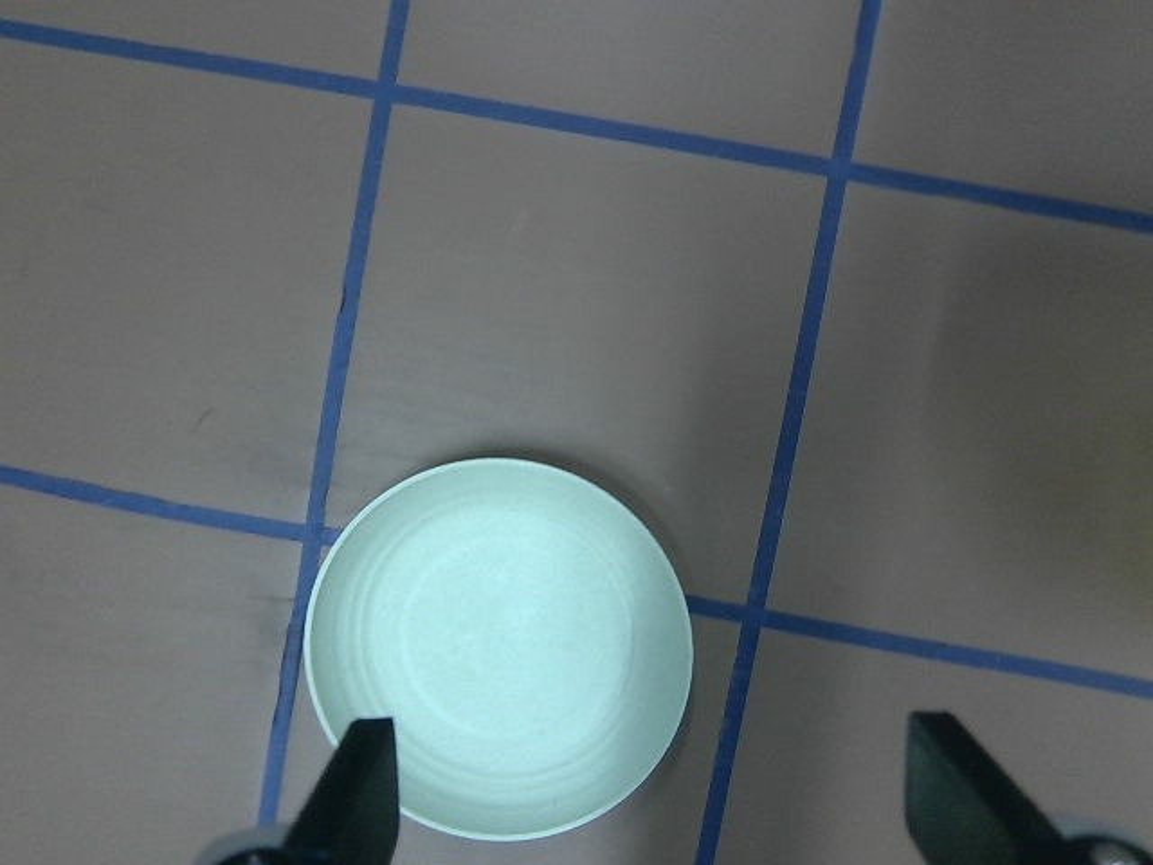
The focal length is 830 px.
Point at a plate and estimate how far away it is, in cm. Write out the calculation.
Pixel: (498, 611)
Edges: (364, 512), (641, 782)
Span in pixels = √((641 − 364)² + (782 − 512)²) = 387 px
True span ≈ 20.0 cm
Distance from the camera = focal length × true span / span in pixels = 830 × 20.0 / 387 = 42.9 cm
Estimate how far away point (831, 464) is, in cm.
44.2
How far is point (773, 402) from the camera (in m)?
0.44
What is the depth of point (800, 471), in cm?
44.3
